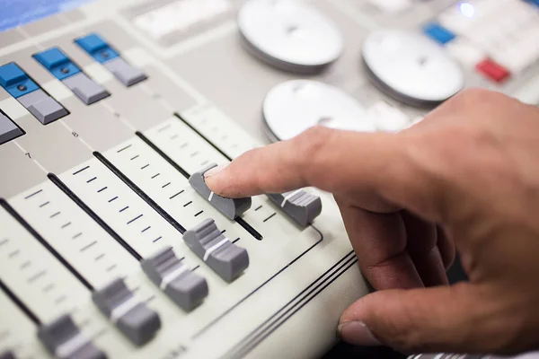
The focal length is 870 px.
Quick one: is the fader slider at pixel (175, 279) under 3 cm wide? yes
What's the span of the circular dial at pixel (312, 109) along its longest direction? 4.5 cm
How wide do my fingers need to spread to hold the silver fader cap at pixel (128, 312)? 1.1 cm
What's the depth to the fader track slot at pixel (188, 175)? 34.1 cm
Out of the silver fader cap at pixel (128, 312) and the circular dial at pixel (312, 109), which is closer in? the silver fader cap
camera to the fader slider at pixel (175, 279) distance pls 29.8 cm
